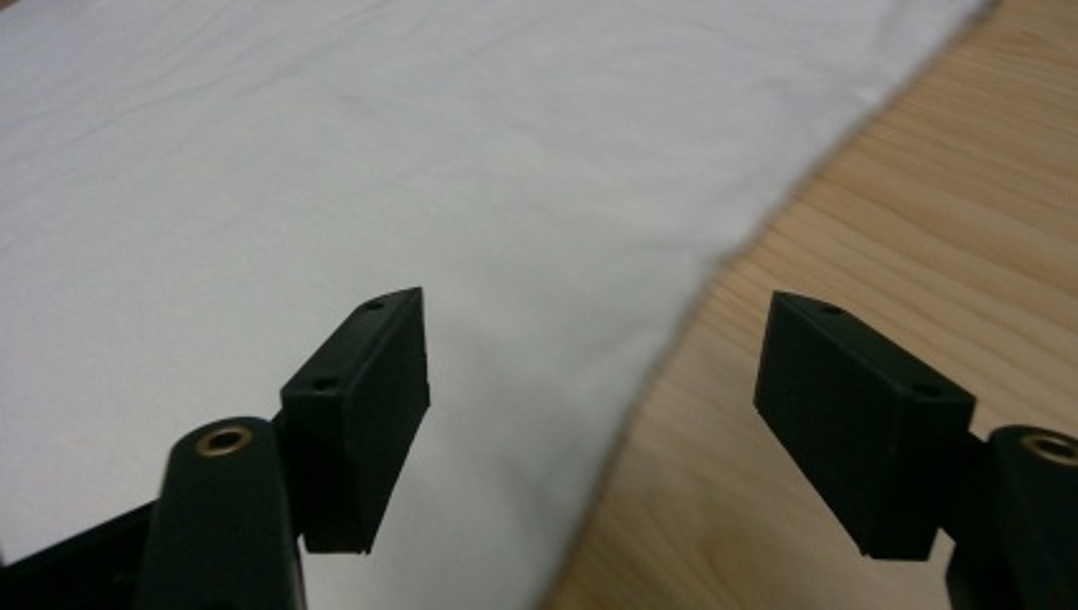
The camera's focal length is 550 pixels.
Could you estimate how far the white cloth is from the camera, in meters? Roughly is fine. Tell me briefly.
Around 0.18 meters.
